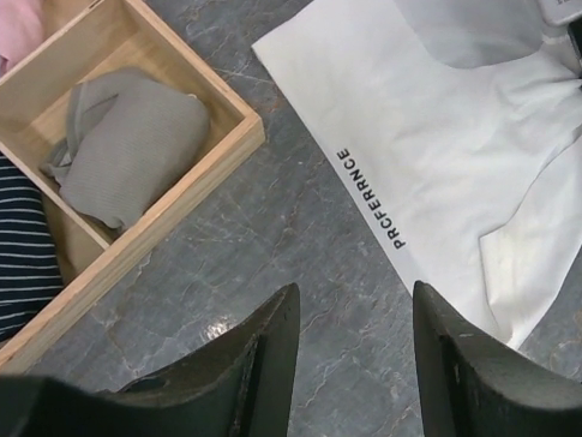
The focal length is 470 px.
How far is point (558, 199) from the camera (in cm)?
35.1
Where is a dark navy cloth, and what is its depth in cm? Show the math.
Location: (16, 280)
Edges: (16, 168), (16, 331)
Size in the image = 331 - 168 = 163 px
Real size ≈ 9.1 cm
Depth = focal length * real size / size in the image = 470 * 9.1 / 163 = 26.2 cm
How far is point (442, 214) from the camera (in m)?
0.339
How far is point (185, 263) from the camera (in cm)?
31.3
